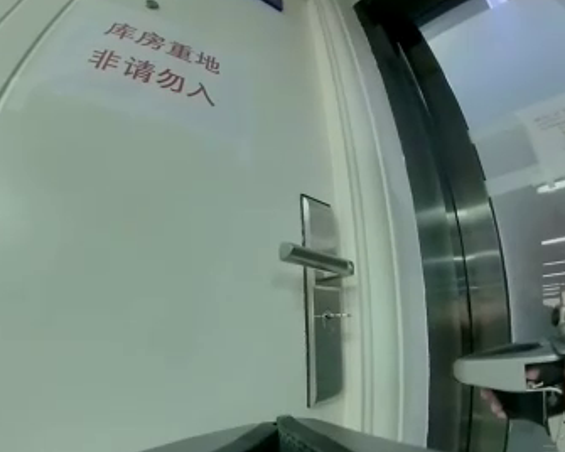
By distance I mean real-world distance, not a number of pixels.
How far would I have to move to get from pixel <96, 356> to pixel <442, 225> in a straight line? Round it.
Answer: 29 in
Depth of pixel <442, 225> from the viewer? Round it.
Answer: 24 in
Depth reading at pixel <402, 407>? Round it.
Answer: 14 in
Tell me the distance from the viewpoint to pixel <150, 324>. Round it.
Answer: 9 in
